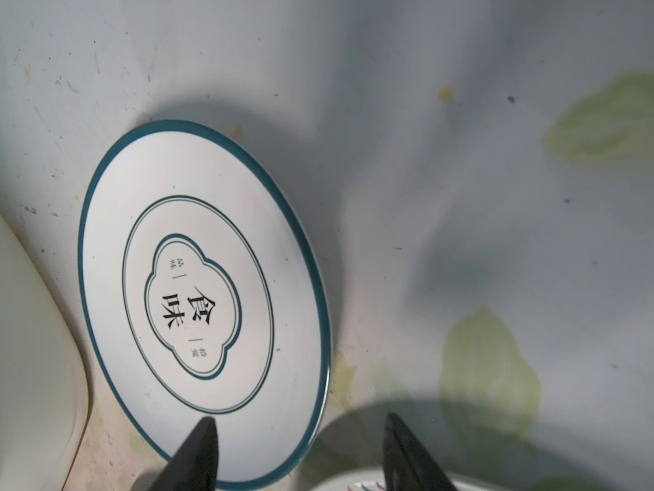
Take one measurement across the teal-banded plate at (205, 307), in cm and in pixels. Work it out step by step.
True size ≈ 17.8 cm
Edge pixels: (151, 122), (258, 488)
Size in pixels = √((258 - 151)² + (488 - 122)²) = 381 px
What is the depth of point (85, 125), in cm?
20.9
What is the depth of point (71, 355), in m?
0.246
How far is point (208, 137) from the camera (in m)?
0.142
